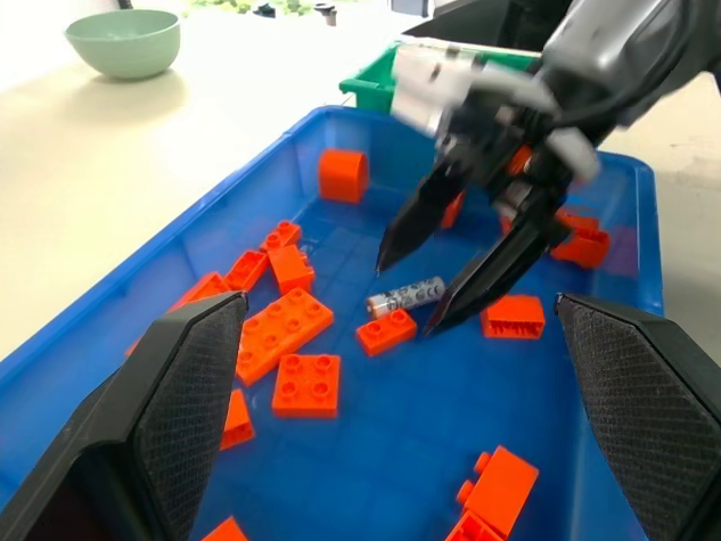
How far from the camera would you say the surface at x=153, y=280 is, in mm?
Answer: It's 213 mm away.
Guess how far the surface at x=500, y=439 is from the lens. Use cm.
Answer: It's about 20.2 cm away.
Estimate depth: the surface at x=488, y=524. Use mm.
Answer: 164 mm from the camera.
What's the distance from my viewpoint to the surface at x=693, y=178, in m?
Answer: About 0.384 m from the camera.
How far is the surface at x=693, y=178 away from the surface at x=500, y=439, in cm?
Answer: Close to 32.9 cm.
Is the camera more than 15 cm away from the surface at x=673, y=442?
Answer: no
